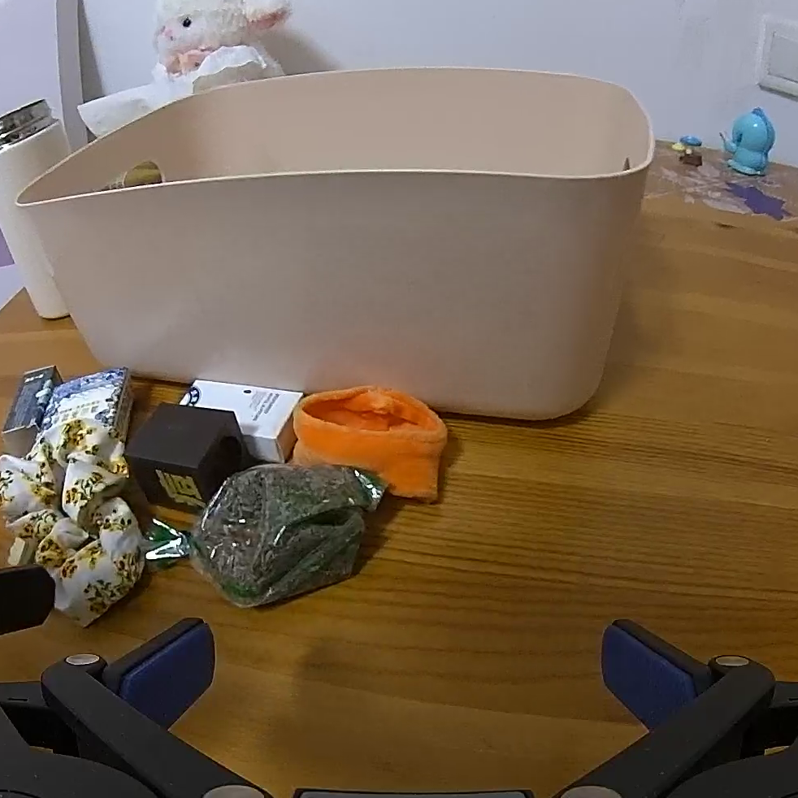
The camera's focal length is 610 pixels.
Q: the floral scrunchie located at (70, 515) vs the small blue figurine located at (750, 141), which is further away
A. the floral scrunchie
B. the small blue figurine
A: B.
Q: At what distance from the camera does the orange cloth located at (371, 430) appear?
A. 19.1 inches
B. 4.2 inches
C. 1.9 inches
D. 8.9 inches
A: D.
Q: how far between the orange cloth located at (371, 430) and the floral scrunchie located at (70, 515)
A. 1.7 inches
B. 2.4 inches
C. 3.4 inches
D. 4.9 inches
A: D.
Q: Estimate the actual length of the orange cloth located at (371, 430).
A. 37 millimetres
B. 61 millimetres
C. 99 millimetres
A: B.
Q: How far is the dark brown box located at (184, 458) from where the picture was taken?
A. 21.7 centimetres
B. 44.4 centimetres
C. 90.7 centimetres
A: A.
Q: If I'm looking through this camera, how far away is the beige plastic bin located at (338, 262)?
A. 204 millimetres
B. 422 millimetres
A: A.
